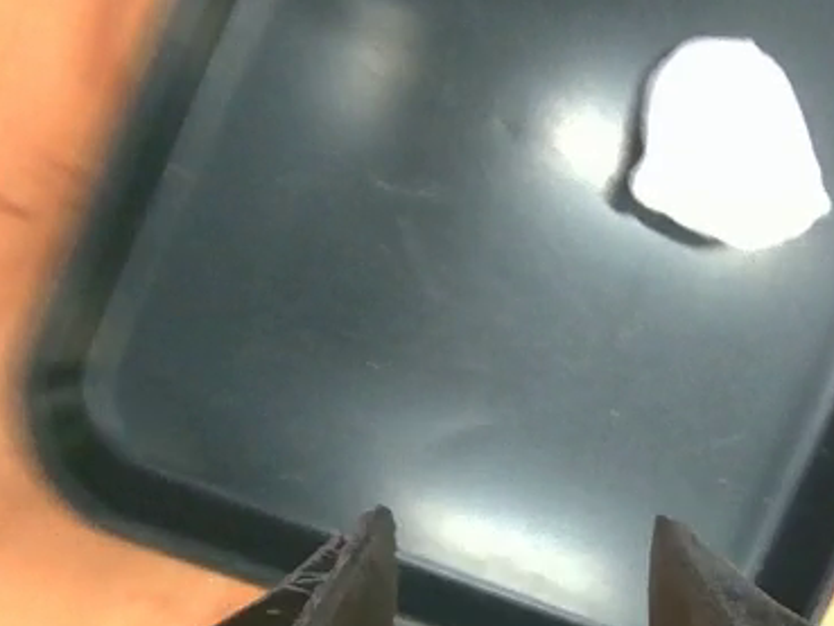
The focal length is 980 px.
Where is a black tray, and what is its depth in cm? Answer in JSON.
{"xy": [374, 317], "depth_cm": 28.0}
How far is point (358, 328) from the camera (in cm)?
28.0
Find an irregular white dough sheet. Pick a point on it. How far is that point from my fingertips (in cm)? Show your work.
Where the fingertips would meet: pixel (519, 531), depth ≈ 14.9 cm
Irregular white dough sheet: pixel (726, 175), depth ≈ 28.1 cm
Forward = object depth − fingertip depth = 28.1 − 14.9 = 13.2 cm
Right of the fingertips ≈ 5.8 cm
Down from the fingertips ≈ -8.7 cm
Distance = √(forward² + right² + down²) = √(13.2² + 5.8² + (-8.7)²) = 16.8 cm
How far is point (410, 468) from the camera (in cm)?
29.0
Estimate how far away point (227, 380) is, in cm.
27.3
